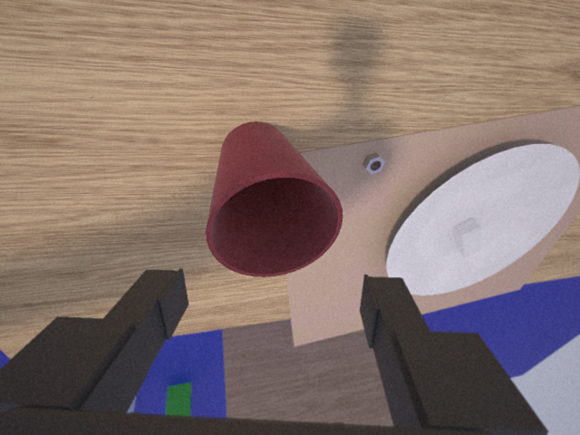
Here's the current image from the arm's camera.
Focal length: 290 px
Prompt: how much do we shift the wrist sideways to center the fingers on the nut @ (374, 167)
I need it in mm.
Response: Close to 77 mm right.

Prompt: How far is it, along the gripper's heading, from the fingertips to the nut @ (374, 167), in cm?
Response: Roughly 17.9 cm.

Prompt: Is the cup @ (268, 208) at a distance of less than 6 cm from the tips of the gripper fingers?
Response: No.

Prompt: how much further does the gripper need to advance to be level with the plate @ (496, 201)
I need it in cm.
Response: Close to 24.1 cm.

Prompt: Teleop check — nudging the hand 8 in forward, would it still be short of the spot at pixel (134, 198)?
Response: No.

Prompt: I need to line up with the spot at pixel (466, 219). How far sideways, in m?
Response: Best guess: 0.208 m right.

